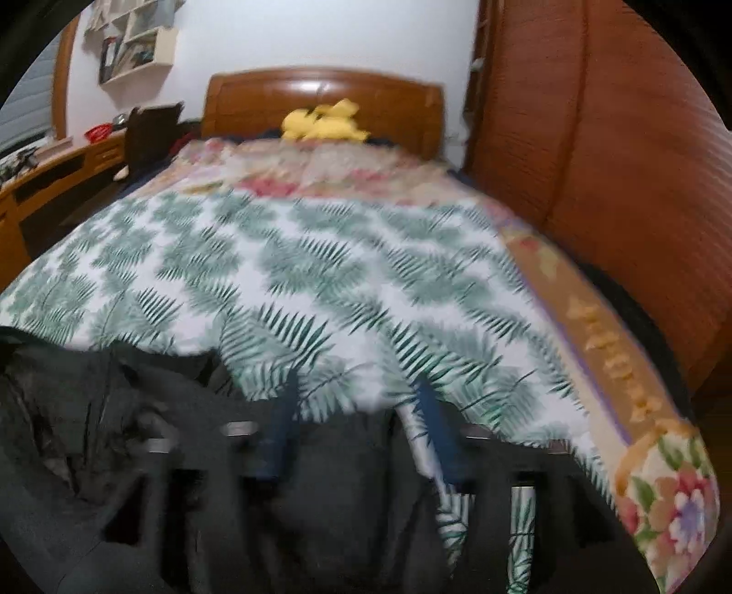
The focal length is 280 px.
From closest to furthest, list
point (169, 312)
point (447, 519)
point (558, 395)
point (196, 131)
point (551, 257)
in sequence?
point (447, 519) → point (558, 395) → point (169, 312) → point (551, 257) → point (196, 131)

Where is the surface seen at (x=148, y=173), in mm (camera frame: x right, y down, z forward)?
(-927, -575, 889)

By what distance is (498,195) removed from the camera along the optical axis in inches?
40.80

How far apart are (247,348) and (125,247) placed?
420mm

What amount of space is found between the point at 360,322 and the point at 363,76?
1622 mm

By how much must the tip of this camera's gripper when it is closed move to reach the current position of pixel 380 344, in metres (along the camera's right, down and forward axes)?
(0.024, 0.010, 0.188)

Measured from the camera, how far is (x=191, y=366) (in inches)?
9.67

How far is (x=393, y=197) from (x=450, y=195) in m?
0.167

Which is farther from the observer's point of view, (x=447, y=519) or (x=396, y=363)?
(x=396, y=363)

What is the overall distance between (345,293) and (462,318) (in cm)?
16.3

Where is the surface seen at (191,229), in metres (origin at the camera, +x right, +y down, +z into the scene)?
(-0.351, -0.156, 0.503)

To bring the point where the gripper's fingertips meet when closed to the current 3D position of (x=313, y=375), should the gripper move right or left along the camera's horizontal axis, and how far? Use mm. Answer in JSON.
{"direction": "left", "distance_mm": 46}

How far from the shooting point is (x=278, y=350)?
298 millimetres

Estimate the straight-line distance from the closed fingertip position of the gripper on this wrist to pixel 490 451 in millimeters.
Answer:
74

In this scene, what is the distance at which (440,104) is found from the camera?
53.31 inches

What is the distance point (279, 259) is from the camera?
446 mm

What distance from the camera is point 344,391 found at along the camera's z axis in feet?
0.865

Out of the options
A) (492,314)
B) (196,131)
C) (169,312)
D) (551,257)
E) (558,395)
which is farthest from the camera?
(196,131)

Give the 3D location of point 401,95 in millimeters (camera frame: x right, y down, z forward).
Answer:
(259, -1227, 1315)

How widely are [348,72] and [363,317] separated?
1625mm

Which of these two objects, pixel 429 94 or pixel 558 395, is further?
pixel 429 94

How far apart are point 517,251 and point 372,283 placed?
0.310 m

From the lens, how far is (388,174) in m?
1.036

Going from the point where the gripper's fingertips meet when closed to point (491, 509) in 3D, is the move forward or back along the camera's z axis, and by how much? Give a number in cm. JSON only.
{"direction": "back", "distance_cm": 8.5}

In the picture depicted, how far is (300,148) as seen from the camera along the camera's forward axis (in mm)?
1188

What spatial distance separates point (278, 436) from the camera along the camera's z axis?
7.5cm

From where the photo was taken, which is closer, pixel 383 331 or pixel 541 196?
pixel 383 331
